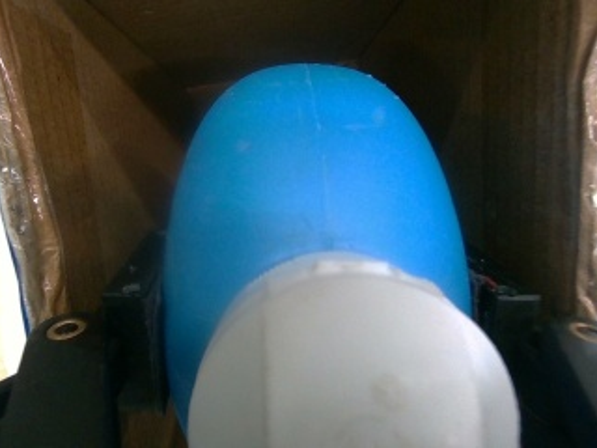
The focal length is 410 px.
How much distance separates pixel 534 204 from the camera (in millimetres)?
73

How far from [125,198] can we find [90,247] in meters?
0.022

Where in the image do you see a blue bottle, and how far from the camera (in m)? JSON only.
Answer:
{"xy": [312, 187], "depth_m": 0.065}

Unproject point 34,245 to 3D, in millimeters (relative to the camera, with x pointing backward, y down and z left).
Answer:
(-67, 4, 47)

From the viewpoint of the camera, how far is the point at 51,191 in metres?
0.071

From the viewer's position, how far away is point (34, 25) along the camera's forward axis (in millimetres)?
71

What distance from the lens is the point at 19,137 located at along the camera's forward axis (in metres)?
0.064

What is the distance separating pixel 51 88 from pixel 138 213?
3.7 centimetres

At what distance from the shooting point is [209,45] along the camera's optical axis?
14.3 cm

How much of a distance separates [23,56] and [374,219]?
6.7 cm

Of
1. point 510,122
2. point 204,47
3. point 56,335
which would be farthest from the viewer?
point 204,47

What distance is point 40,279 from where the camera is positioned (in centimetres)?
6.3

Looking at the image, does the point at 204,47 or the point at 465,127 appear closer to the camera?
the point at 465,127

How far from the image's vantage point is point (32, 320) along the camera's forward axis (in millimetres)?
62

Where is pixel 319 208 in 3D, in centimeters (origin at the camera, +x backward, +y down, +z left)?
(-6.4, -0.2, -0.3)

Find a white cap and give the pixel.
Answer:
(353,364)

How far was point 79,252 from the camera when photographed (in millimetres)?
70

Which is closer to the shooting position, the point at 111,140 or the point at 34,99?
the point at 34,99
